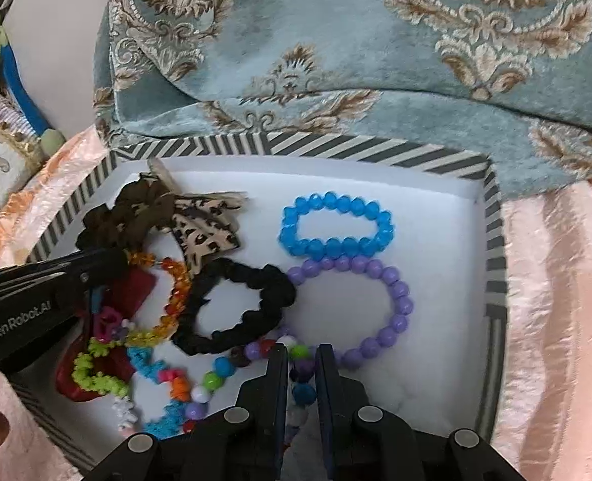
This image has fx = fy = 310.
Estimate the distance from the camera to the spot at pixel [60, 423].
A) 5.1in
B) 3.3in
C) 2.2in
D) 7.7in
Answer: A) 5.1in
What's the distance from my viewpoint to the spot at pixel [491, 358]?
A) 1.7in
B) 0.8in
C) 8.0in
D) 3.7in
Answer: D) 3.7in
I need the actual distance from the spot at pixel [60, 423] to the spot at pixel [491, 358], not the on-screen one.
A) 9.3in
B) 13.5in
Answer: A) 9.3in
